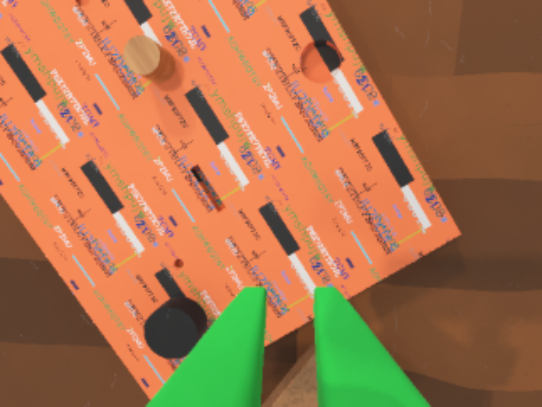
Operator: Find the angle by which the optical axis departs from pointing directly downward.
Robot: roughly 10°
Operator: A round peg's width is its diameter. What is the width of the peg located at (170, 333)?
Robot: roughly 2.6 cm
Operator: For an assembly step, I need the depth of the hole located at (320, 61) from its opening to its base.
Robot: roughly 0.6 cm
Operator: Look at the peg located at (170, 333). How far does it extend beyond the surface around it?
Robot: roughly 1.5 cm
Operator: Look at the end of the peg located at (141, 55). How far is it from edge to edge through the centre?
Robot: roughly 1.6 cm
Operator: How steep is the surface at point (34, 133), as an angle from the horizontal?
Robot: roughly 0°
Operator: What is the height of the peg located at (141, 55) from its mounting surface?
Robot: roughly 1.7 cm
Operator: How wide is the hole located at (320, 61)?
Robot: roughly 1.9 cm
